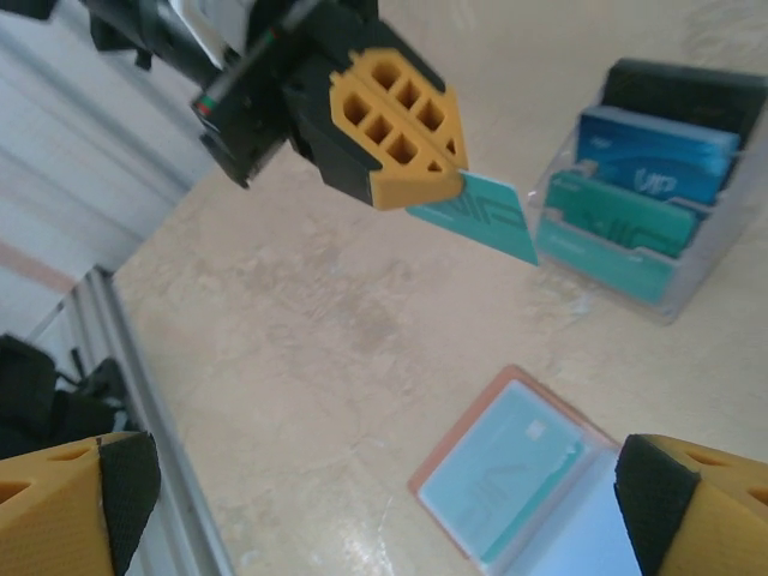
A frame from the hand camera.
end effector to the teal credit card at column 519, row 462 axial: 5.1 inches
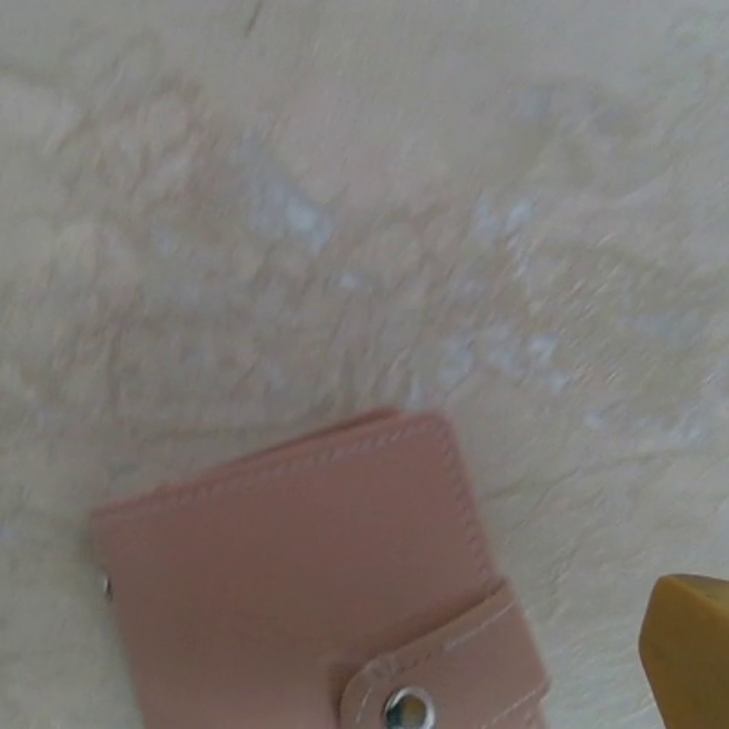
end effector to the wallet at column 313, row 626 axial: 1.3 inches
